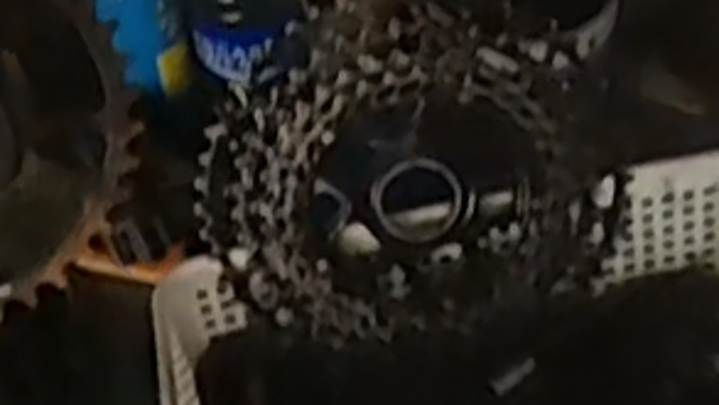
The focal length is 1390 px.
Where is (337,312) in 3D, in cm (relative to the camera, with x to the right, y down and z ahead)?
(-1.1, 5.2, 66.2)

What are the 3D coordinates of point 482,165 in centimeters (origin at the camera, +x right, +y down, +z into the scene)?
(5.6, -1.7, 64.1)

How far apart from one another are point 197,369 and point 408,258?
11.7cm

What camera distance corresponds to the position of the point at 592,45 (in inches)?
29.40

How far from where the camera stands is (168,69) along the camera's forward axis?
30.06 inches

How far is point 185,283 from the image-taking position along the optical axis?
66.6cm

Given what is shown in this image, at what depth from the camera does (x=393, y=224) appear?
65.4 cm

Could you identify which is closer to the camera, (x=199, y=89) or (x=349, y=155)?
(x=349, y=155)

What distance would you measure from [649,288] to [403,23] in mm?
195

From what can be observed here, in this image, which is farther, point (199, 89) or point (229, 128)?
point (199, 89)

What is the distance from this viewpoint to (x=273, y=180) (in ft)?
2.080

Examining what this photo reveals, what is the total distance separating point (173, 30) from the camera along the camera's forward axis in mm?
738

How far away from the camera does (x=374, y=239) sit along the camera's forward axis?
0.656 metres

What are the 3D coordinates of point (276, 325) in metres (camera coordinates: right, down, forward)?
(-0.040, 0.059, 0.676)

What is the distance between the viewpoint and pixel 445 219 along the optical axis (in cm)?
66.3

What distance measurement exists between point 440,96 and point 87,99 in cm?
18.6

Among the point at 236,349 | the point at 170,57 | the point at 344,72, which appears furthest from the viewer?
the point at 170,57

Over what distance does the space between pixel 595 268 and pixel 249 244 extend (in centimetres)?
16.6

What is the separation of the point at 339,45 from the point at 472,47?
6.0 cm

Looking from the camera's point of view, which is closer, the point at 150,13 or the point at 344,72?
the point at 344,72

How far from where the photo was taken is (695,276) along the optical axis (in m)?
0.706

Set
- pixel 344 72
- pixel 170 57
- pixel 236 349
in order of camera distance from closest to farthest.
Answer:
pixel 344 72 < pixel 236 349 < pixel 170 57
